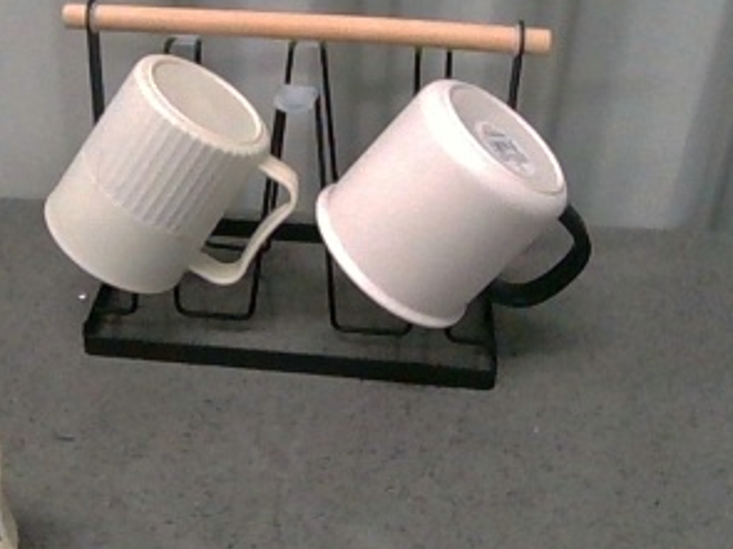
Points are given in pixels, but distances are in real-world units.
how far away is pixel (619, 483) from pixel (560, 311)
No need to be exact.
14 centimetres

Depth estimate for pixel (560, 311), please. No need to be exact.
61 centimetres

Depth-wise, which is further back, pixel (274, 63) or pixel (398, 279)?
Pixel (274, 63)

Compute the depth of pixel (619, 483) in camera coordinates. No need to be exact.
50 centimetres

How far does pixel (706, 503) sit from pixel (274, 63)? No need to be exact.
31 centimetres

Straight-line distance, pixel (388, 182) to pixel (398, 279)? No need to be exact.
5 centimetres

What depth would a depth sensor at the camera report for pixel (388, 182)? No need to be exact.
46 centimetres

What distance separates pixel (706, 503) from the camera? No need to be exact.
49 centimetres

